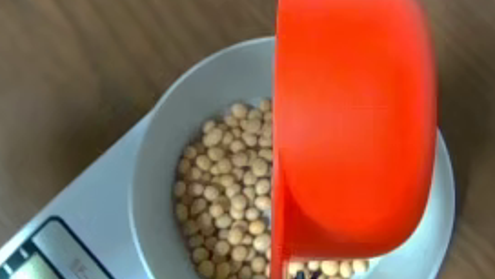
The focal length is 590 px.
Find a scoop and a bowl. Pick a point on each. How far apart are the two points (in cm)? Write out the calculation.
Scoop: at (353, 139), depth: about 9.3 cm
Bowl: at (228, 79), depth: about 24.2 cm
Offset in the image plane: about 3.7 cm
Depth offset = 24.2 - 9.3 = 14.9 cm
Distance = sqrt(offset in the image plane^2 + depth offset^2) = sqrt(3.7^2 + 14.9^2) = 15.4 cm
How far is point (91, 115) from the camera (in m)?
0.308
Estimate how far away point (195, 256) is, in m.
0.244
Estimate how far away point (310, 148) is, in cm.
9.3
